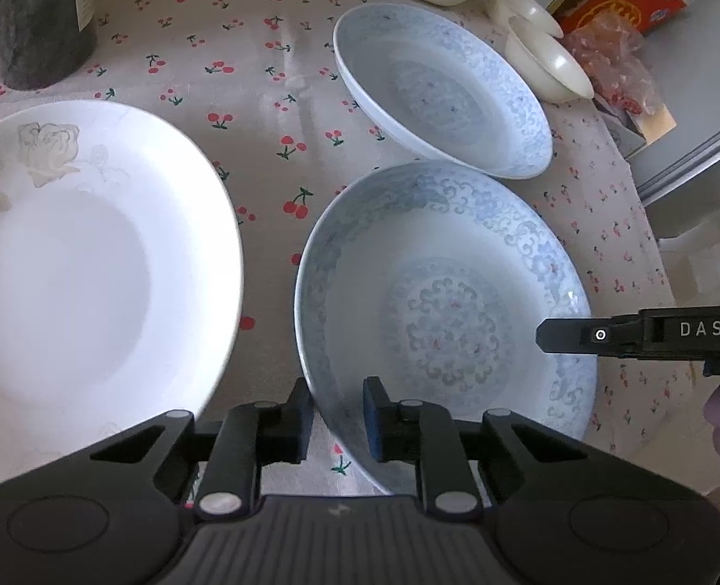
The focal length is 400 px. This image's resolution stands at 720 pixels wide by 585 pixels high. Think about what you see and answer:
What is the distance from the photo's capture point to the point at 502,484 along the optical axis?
7.6 centimetres

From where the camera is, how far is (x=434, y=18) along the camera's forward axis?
0.875ft

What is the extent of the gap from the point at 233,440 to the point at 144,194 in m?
0.124

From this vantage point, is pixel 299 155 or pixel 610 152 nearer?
pixel 299 155

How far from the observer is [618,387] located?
245 mm

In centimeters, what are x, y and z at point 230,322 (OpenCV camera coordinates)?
(-4.5, 1.0, 13.4)

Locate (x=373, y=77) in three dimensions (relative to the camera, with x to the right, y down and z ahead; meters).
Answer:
(0.011, -0.143, 0.239)

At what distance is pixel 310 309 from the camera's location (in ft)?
0.512

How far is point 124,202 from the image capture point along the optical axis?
15.3cm

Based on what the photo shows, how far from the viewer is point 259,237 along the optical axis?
179mm

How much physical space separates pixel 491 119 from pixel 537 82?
97 mm

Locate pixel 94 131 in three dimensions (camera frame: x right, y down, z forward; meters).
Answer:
(-0.121, -0.075, 0.143)

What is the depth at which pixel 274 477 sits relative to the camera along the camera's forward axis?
0.146 m

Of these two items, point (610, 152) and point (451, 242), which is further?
point (610, 152)

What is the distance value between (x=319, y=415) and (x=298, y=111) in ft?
0.539

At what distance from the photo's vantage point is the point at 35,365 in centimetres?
11.9

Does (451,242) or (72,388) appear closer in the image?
(72,388)

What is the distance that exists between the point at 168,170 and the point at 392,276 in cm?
11.4

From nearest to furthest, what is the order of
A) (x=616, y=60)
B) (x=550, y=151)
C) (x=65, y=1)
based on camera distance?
(x=65, y=1)
(x=550, y=151)
(x=616, y=60)

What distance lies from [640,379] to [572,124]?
0.865 ft

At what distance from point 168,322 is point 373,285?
3.64 inches

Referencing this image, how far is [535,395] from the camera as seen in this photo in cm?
19.5

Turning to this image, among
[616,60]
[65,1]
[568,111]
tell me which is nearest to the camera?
[65,1]
